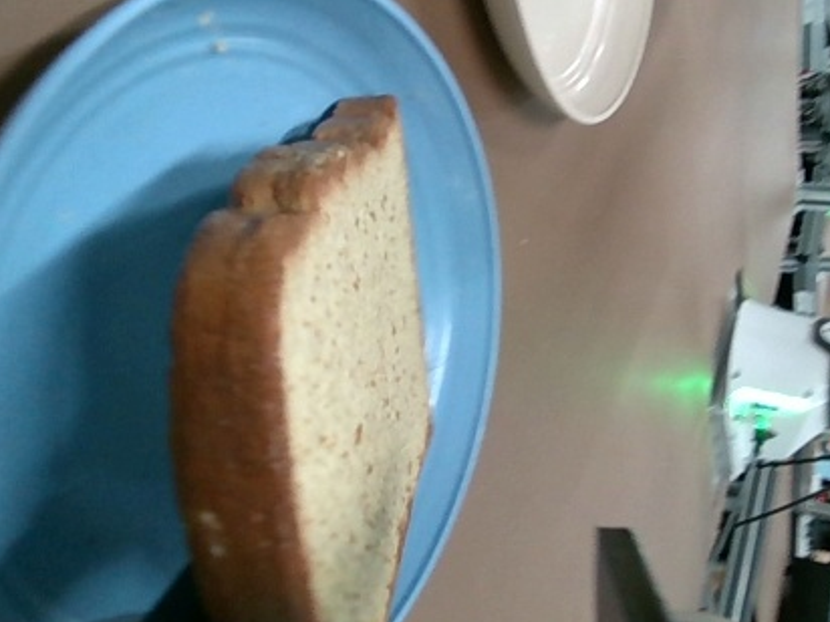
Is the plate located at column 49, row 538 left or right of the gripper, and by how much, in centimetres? 7.6 left
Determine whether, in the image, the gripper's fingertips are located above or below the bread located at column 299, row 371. below
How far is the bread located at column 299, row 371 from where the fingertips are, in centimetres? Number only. 7.6
